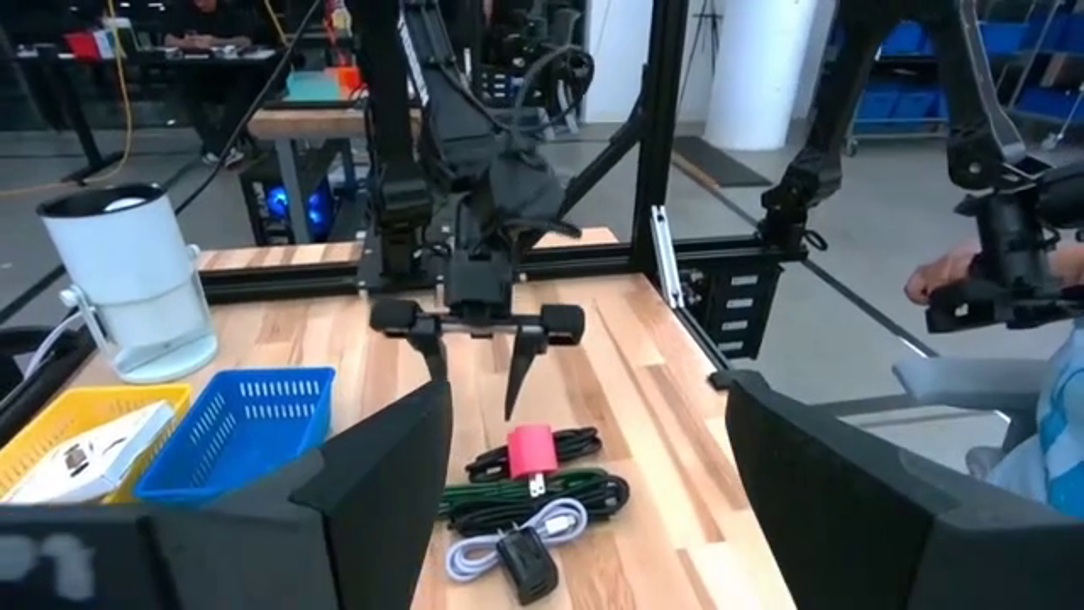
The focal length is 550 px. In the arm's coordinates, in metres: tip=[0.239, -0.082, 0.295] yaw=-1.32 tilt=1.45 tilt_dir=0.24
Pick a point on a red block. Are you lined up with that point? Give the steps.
Red block: at (534, 453)
Going straight down, the gripper lands: below the image
Offset right in the image ≈ -0.009 m
Offset up in the image ≈ 0.262 m
Image right, in the arm's axes = (cos(yaw), sin(yaw)) = (cos(-1.32), sin(-1.32)) = (0.248, -0.969)
Image up, in the arm's axes = (-sin(yaw), cos(yaw)) = (0.969, 0.248)
Move = offset right · image right + offset up · image up = -0.009 · (0.248, -0.969) + 0.262 · (0.969, 0.248) = (0.252, 0.074) m
Goal = tip + move = (0.239, -0.082) + (0.252, 0.074) = (0.491, -0.008) m
Length of the move = √(0.252² + 0.074²) = 0.263 m
Lined up (within 0.02 m)? 0.263 ≥ 0.02, so no
